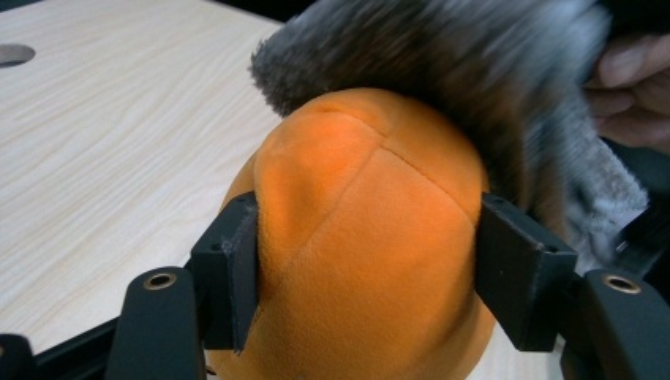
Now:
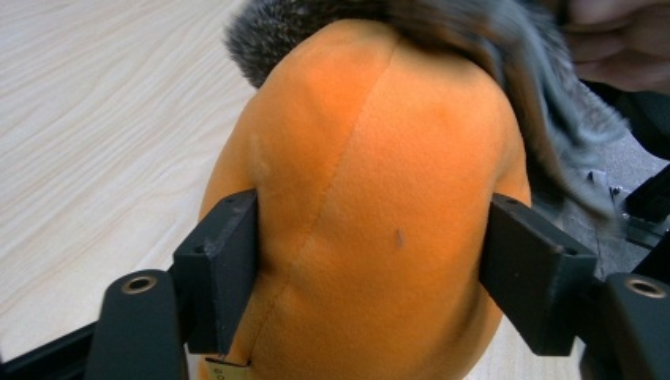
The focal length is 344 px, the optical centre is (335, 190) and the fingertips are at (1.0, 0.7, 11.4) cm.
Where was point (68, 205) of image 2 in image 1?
[99, 228]
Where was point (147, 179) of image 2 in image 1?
[168, 207]
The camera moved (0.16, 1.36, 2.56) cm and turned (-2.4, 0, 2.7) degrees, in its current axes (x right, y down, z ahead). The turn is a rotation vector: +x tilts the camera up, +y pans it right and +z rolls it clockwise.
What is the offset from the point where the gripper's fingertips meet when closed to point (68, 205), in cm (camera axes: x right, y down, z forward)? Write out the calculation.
Same point in image 1: (99, 228)
Lens distortion: small
With the camera's turn undone = (99, 228) rotated by (2.4, 0, -2.7) degrees = (102, 224)
Shift in x = 102 - 68 = 34 px
Pixels from centre = 102 - 335 = -233 px
Depth = (focal length * move right - pixels from centre * move ahead) / shift = (344 * 0.16 - (-233) * 2.56) / 34 = (55.04 - (-596.48)) / 34 = 651.52 / 34 = 19.2 cm
Right of the camera ≈ -15.1 cm
Down from the camera ≈ 0.8 cm
Offset = (right, down, depth) - fingertips = (-15.1, 0.8, 19.2) - (1.0, 0.7, 11.4) = (-16.1, 0.1, 7.8) cm
Would closing now pinch that exact spot? no
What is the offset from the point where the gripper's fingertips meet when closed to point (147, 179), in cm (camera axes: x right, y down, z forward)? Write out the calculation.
Same point in image 1: (168, 207)
Lens distortion: small
With the camera's turn undone = (168, 207) rotated by (2.4, 0, -2.7) degrees = (169, 200)
Shift in x = 169 - 147 = 22 px
Pixels from centre = 169 - 335 = -166 px
Depth = (focal length * move right - pixels from centre * move ahead) / shift = (344 * 0.16 - (-166) * 2.56) / 22 = (55.04 - (-424.96)) / 22 = 480 / 22 = 21.8 cm
Right of the camera = (x - centre x) * depth / focal length = (147 - 335) * 21.8 / 344 = -11.9 cm
Down from the camera = (y - centre y) * depth / focal length = (179 - 190) * 21.8 / 344 = -0.7 cm
Offset = (right, down, depth) - fingertips = (-11.9, -0.7, 21.8) - (1.0, 0.7, 11.4) = (-12.9, -1.4, 10.4) cm
Would closing now pinch that exact spot? no
